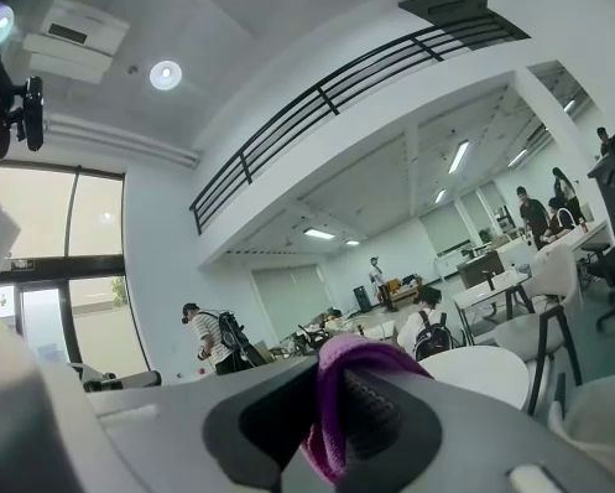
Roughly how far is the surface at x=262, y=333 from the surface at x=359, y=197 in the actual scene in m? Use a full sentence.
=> The estimated distance from the surface at x=359, y=197 to the surface at x=262, y=333 is 3.63 m.
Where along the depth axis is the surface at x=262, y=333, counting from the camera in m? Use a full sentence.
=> From the lens, the surface at x=262, y=333 is about 3.82 m away.
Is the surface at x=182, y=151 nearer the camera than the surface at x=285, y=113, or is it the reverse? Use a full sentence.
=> Out of the surface at x=182, y=151 and the surface at x=285, y=113, closest to the camera is the surface at x=285, y=113.
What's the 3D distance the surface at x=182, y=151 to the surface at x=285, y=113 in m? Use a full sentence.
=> Measured point to point, the surface at x=182, y=151 and the surface at x=285, y=113 are 2.62 m apart.
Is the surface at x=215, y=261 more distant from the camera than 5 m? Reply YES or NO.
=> NO
